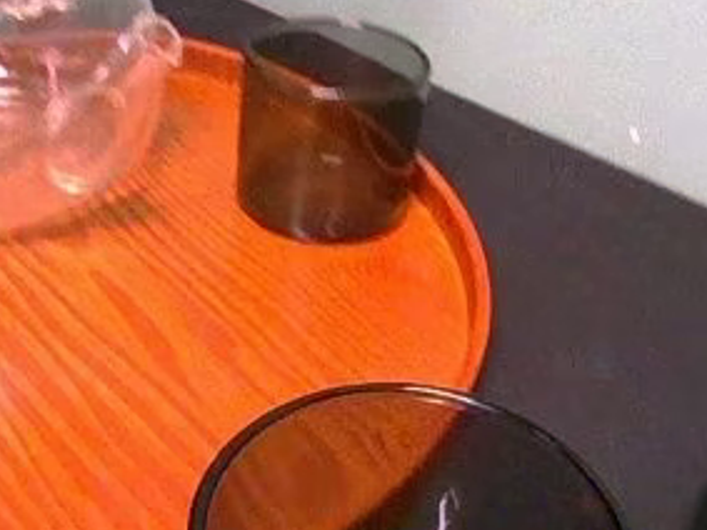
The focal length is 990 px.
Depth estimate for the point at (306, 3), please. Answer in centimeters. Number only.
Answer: 55.5
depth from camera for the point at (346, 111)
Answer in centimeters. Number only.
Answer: 33.4
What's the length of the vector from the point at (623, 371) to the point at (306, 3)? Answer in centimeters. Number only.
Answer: 31.4
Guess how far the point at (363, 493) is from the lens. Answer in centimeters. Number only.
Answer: 18.5
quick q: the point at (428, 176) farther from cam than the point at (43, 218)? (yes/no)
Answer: Yes.
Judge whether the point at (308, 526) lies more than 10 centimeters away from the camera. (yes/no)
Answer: Yes.
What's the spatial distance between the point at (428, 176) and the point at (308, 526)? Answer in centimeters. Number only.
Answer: 22.1
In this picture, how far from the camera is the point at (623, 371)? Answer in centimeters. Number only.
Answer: 32.5
